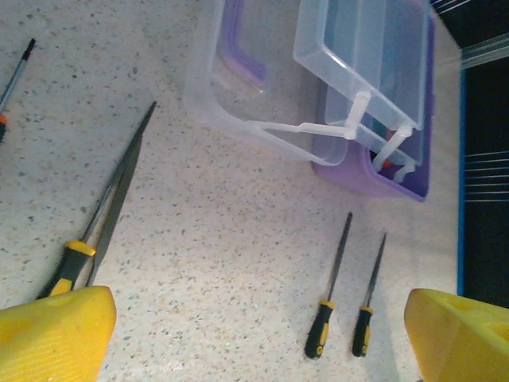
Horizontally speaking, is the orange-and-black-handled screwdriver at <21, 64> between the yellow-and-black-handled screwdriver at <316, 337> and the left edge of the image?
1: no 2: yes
2
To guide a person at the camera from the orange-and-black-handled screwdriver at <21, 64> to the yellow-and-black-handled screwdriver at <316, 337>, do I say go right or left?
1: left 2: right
2
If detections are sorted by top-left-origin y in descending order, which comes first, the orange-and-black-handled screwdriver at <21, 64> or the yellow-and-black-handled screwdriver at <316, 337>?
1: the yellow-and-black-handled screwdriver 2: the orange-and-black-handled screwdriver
1
